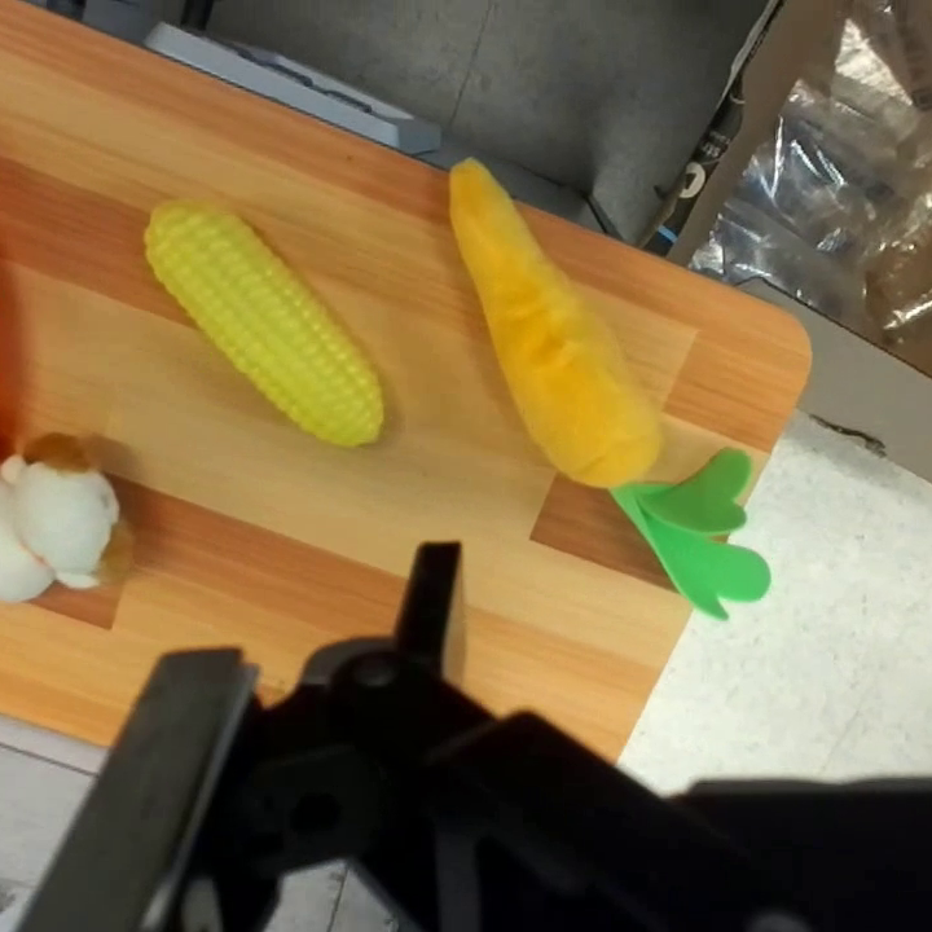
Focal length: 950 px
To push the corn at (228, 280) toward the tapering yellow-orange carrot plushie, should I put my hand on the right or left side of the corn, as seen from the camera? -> Left.
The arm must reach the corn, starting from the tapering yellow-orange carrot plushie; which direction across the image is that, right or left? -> Left.
